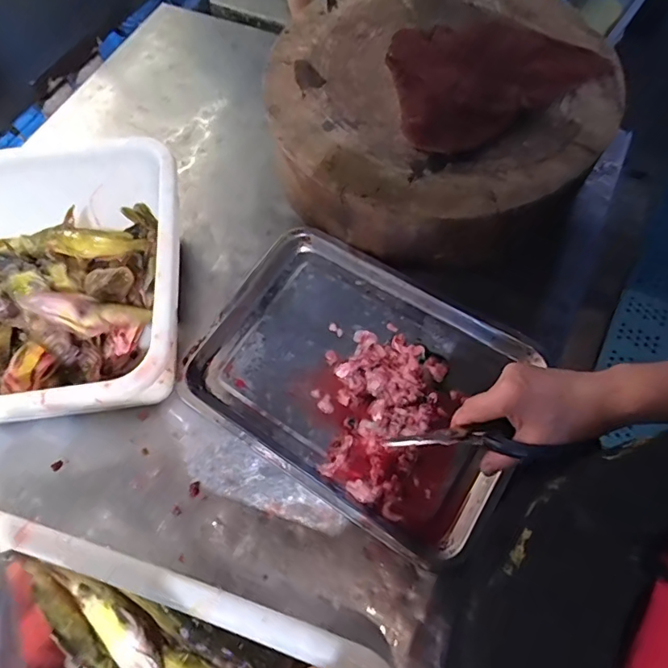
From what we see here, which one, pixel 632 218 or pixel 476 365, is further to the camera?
pixel 632 218

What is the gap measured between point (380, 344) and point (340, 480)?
0.499ft

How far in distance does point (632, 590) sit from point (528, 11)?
592 millimetres

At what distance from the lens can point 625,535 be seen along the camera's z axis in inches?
9.23

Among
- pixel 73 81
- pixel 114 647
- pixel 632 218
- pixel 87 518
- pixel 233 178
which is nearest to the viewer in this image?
pixel 114 647

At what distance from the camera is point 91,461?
0.501 meters

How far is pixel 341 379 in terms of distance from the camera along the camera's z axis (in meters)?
0.532

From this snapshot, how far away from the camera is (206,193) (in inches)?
25.05

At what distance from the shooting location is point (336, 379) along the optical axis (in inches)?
21.02

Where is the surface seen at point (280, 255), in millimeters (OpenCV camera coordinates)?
(-67, -97, 591)

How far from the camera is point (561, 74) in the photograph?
537 mm

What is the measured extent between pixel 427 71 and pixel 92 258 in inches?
16.87

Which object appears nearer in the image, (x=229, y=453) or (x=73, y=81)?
(x=229, y=453)

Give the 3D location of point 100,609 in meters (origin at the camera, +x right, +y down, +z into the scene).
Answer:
(-0.204, 0.241, 0.416)

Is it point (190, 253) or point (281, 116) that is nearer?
point (281, 116)

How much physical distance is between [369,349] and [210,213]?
27.4 centimetres

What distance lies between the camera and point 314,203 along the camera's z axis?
54.9 centimetres

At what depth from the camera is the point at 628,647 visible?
0.669ft

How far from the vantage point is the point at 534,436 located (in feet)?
1.289

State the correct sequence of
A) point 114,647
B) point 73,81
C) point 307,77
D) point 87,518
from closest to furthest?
point 114,647 < point 87,518 < point 307,77 < point 73,81

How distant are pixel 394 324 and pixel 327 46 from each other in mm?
340

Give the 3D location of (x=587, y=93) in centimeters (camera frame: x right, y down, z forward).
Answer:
(26.6, -25.3, 52.3)

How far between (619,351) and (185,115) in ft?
3.933
